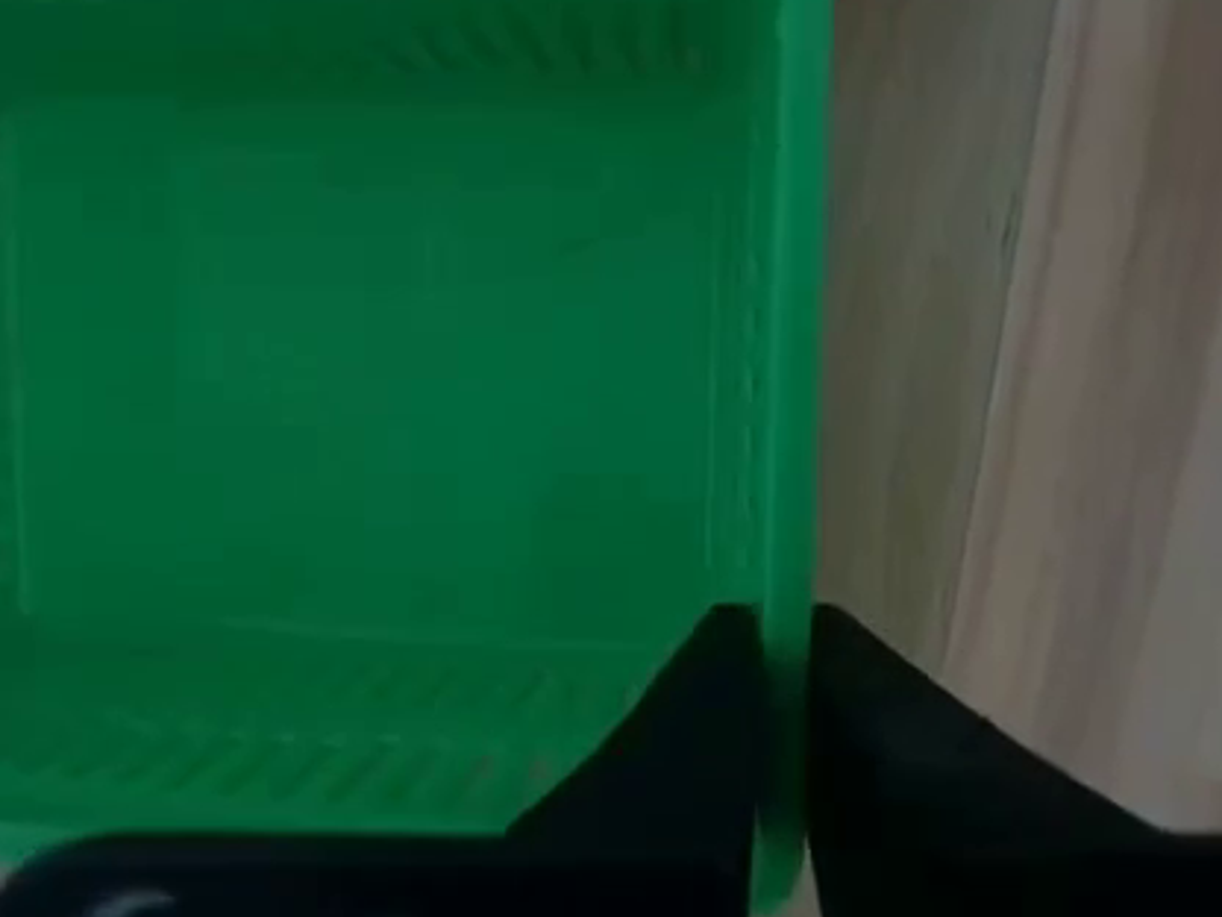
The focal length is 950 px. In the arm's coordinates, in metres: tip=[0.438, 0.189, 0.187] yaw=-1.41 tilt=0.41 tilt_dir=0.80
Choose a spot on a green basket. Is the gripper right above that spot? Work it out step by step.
Green basket: pixel (342, 398)
Spot straight below the gripper: (889, 540)
Gap right in the picture ≈ -0.116 m
Gap up in the picture ≈ 0.039 m
Picture right, in the arm's axes = (cos(yaw), sin(yaw)) = (cos(-1.41), sin(-1.41)) = (0.160, -0.987)
Picture up, in the arm's axes = (-sin(yaw), cos(yaw)) = (0.987, 0.160)
Move = gap right * picture right + gap up * picture up = -0.116 * (0.160, -0.987) + 0.039 * (0.987, 0.160) = (0.020, 0.121) m
Target = tip + move = (0.438, 0.189) + (0.020, 0.121) = (0.458, 0.310) m
Distance to move = sqrt(0.020^2 + 0.121^2) = 0.123 m
Lined up (within 0.02 m)? 0.123 >= 0.02, so no
